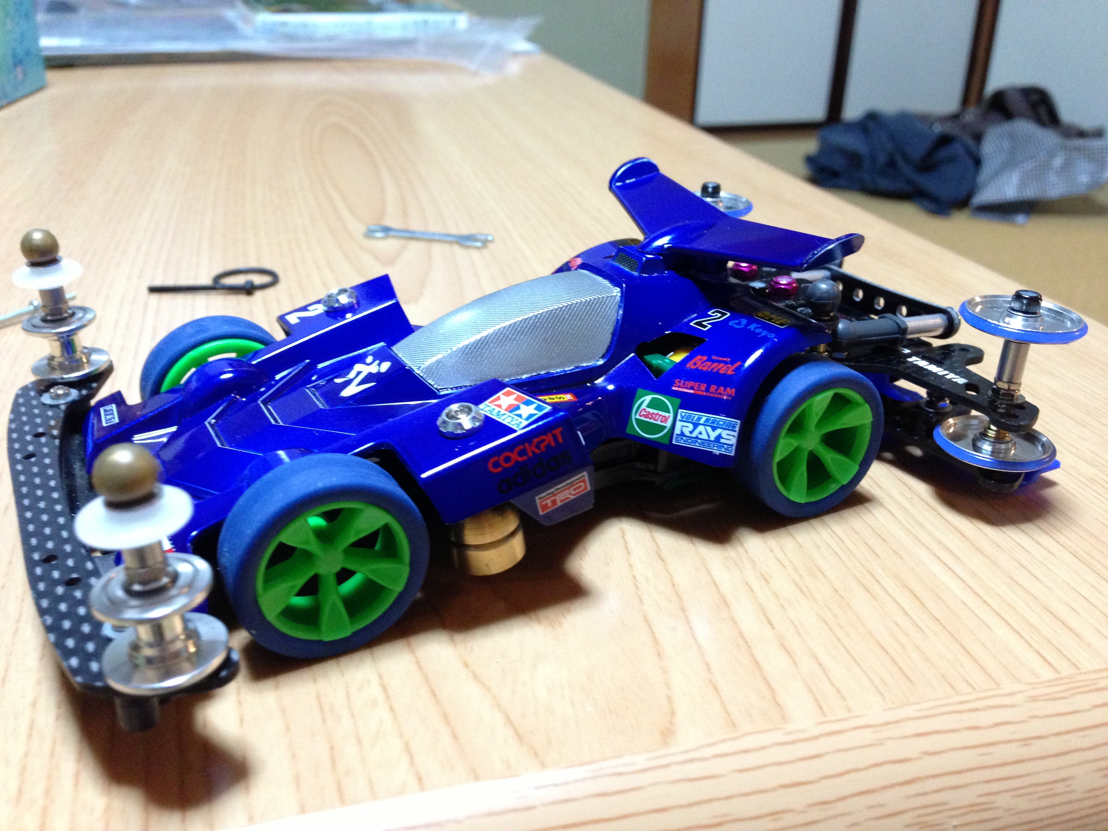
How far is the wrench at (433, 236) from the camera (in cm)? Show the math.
Edge pixels: (365, 230), (491, 240)
Actual size across the line of sight ≈ 3.9 cm
Size in the image = √((491 − 365)² + (240 − 230)²) = 126 px
Focal length ≈ 1060 px
Depth = focal length × actual size / size in the image = 1060 × 3.9 / 126 = 32.8 cm
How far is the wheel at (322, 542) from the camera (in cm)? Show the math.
Edge pixels: (217, 554), (428, 554)
Actual size across the line of sight ≈ 2.8 cm
Size in the image = 428 − 217 = 211 px
Depth = focal length × actual size / size in the image = 1060 × 2.8 / 211 = 14.1 cm
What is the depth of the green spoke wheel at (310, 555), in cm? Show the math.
Edge pixels: (217, 551), (429, 551)
Actual size across the line of sight ≈ 2.8 cm
Size in the image = 429 − 217 = 212 px
Depth = focal length × actual size / size in the image = 1060 × 2.8 / 212 = 14.0 cm
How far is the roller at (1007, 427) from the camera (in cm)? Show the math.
Edge pixels: (1030, 290), (988, 487)
Actual size across the line of sight ≈ 3.3 cm
Size in the image = √((1030 − 988)² + (487 − 290)²) = 201 px
Depth = focal length × actual size / size in the image = 1060 × 3.3 / 201 = 17.4 cm
